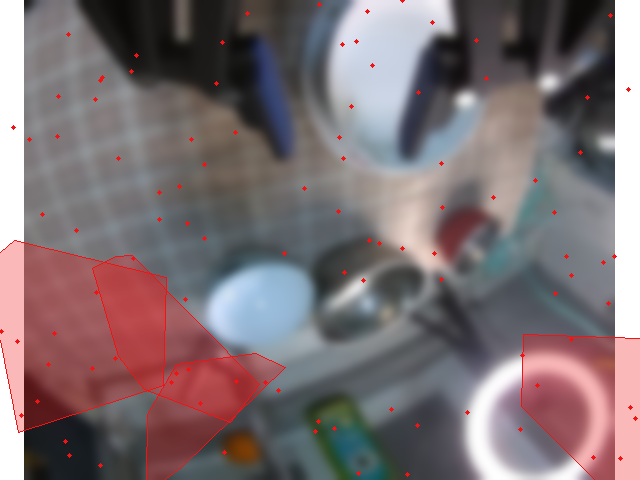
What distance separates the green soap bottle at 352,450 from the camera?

Relative to the camera, the green soap bottle at 352,450 sits at a depth of 369 mm.

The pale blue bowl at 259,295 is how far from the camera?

In camera coordinates, the pale blue bowl at 259,295 has a depth of 298 mm.

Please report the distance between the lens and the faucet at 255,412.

The camera sees the faucet at 255,412 at a depth of 304 mm.

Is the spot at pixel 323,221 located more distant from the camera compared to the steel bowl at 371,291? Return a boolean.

False

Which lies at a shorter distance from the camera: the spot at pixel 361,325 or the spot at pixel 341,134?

Depth-wise, of the spot at pixel 361,325 and the spot at pixel 341,134, the nearer is the spot at pixel 341,134.

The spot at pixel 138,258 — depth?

The distance between the lens and the spot at pixel 138,258 is 253 mm.

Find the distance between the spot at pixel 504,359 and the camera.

Measured from the camera, the spot at pixel 504,359 is 461 mm away.

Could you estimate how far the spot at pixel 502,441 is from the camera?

Along the camera's viewing axis, the spot at pixel 502,441 is 410 mm out.

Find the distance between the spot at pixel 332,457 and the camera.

The image puts the spot at pixel 332,457 at a depth of 369 mm.

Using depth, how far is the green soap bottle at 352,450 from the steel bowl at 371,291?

The direct distance between the green soap bottle at 352,450 and the steel bowl at 371,291 works out to 272 mm.

